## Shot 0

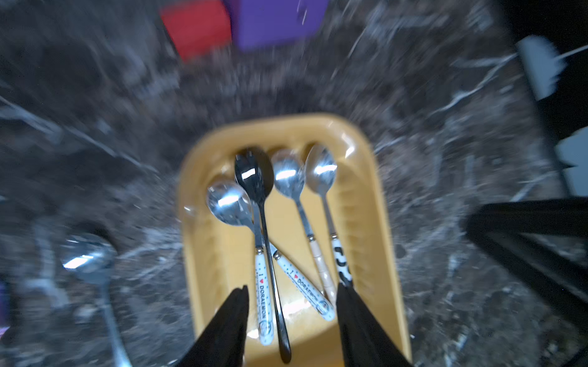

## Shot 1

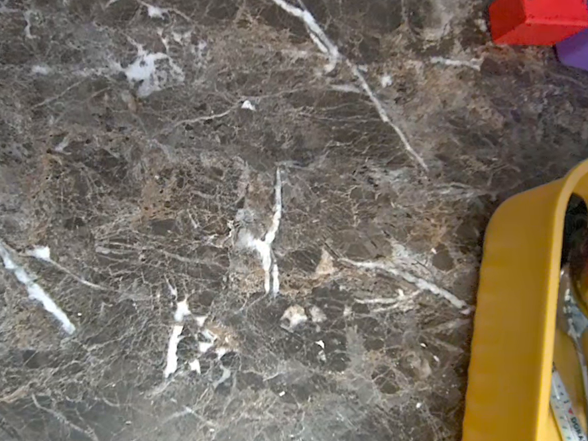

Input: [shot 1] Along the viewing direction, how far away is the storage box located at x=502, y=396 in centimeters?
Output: 26.6 centimeters.
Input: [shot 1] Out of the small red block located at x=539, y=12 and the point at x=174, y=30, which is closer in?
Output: The point at x=174, y=30.
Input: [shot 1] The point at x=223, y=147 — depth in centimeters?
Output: 26.3 centimeters.
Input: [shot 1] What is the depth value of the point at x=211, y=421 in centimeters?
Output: 23.8 centimeters.
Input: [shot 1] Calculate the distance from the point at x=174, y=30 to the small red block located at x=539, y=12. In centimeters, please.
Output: 25.1 centimeters.
